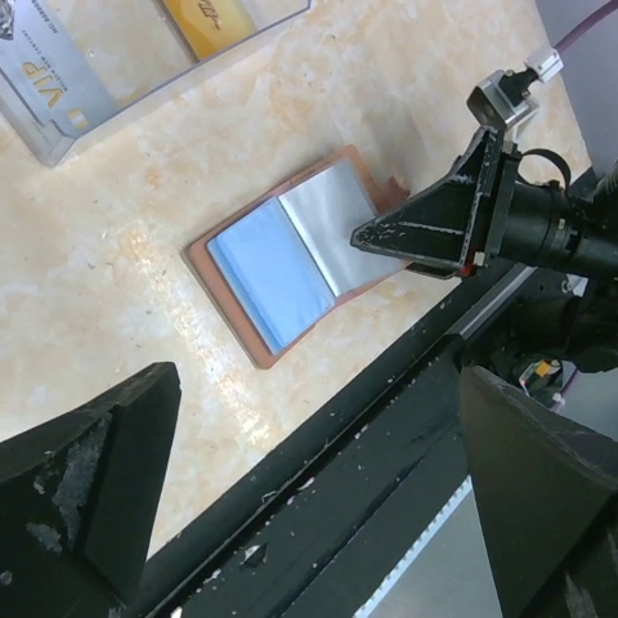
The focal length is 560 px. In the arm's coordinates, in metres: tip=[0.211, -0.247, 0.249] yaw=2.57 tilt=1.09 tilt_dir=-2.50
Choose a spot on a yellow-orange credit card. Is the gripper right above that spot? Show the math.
Yellow-orange credit card: pixel (215, 25)
Where the gripper would land: (101, 375)
Offset right in the image ~ 0.063 m
Offset up in the image ~ 0.248 m
Image right, in the arm's axes = (cos(yaw), sin(yaw)) = (cos(2.57), sin(2.57)) = (-0.841, 0.541)
Image up, in the arm's axes = (-sin(yaw), cos(yaw)) = (-0.541, -0.841)
Move = offset right * image right + offset up * image up = 0.063 * (-0.841, 0.541) + 0.248 * (-0.541, -0.841) = (-0.187, -0.174) m
Target = tip + move = (0.211, -0.247) + (-0.187, -0.174) = (0.024, -0.421) m
Distance to move = sqrt((-0.187)**2 + (-0.174)**2) = 0.255 m
Lined up (within 0.02 m)? 0.255 >= 0.02, so no
